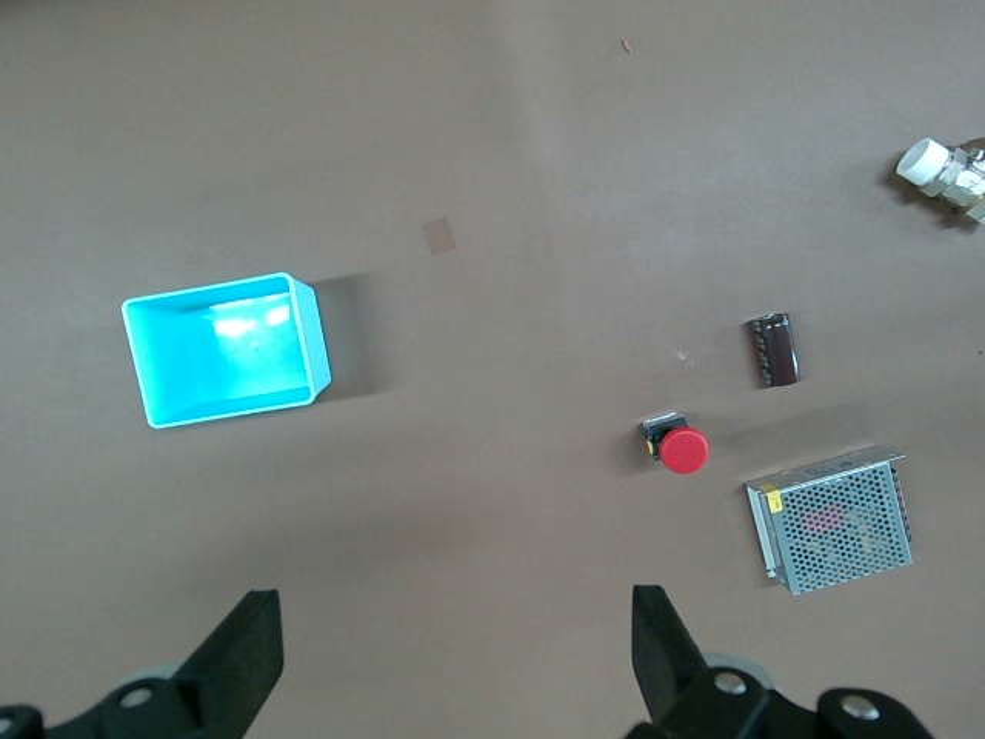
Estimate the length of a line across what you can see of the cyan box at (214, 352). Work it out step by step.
True size ≈ 15.4 cm
Edge pixels: (134, 367), (323, 333)
Size in pixels = √((323 − 134)² + (367 − 333)²) = 192 px
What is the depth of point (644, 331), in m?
0.545
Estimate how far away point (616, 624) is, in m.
0.575
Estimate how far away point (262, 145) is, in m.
0.535
